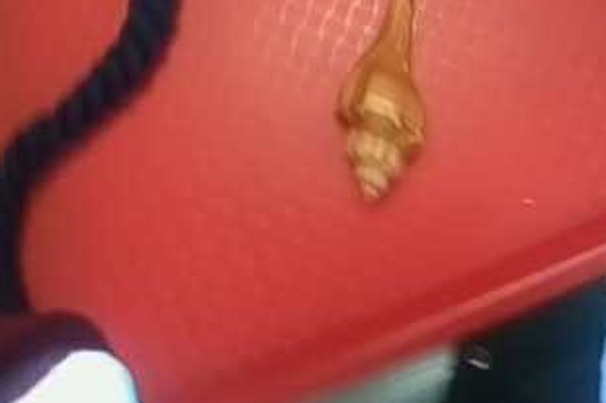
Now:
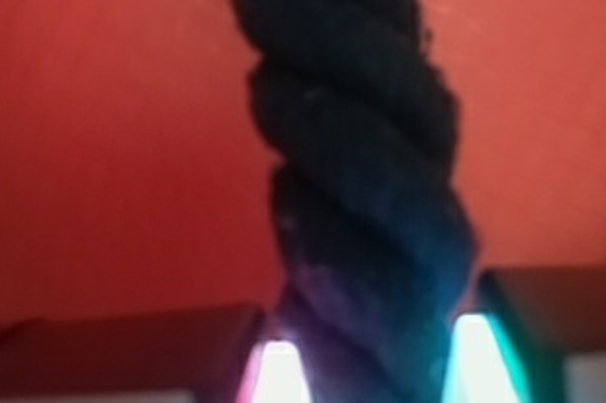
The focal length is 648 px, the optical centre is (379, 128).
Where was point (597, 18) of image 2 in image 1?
out of view
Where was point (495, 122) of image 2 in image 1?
out of view
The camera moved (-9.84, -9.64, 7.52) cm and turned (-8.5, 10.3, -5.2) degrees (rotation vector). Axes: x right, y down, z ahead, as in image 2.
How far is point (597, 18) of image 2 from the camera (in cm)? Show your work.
In image 1: out of view, so can't triangulate
Depth ≈ 15.3 cm
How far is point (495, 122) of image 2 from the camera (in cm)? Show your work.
In image 1: out of view, so can't triangulate
Depth ≈ 15.2 cm
